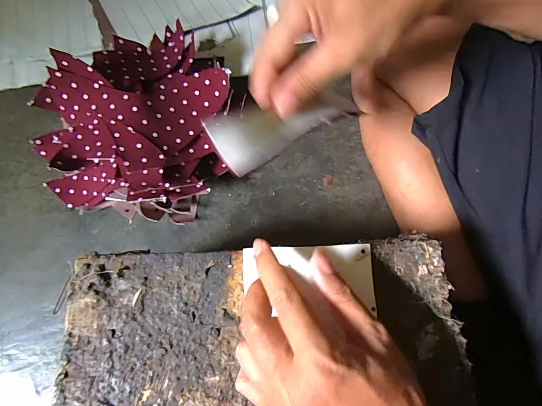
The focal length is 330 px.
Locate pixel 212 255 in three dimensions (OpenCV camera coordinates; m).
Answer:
(-0.048, 0.042, 0.271)

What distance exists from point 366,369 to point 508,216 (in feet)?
0.792

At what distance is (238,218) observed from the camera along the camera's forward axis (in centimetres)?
45.5

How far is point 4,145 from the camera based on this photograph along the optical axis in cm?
48.6

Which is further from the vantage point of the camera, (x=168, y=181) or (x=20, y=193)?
(x=20, y=193)

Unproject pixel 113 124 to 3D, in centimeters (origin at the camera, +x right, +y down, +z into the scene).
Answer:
(-17.7, -8.8, 37.6)

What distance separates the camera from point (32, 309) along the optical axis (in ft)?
1.408

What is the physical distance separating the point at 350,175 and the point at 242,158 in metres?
0.265

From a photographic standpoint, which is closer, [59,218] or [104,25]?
[59,218]

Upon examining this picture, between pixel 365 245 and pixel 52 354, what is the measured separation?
40.5cm

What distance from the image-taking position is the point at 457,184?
1.122 ft

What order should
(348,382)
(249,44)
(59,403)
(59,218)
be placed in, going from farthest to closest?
(249,44) > (59,218) > (59,403) > (348,382)

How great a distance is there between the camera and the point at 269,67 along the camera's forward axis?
23.2cm

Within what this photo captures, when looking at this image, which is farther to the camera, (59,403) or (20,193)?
(20,193)

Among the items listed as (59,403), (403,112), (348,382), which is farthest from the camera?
(403,112)

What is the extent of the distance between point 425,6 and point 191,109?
0.275 meters

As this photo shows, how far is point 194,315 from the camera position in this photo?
25.9 centimetres

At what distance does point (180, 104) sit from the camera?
40.5cm

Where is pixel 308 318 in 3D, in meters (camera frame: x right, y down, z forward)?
(0.022, 0.069, 0.199)

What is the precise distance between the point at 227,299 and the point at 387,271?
0.421 feet

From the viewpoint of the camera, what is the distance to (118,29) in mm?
535

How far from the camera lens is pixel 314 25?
21.8 centimetres

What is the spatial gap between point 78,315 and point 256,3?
20.29 inches
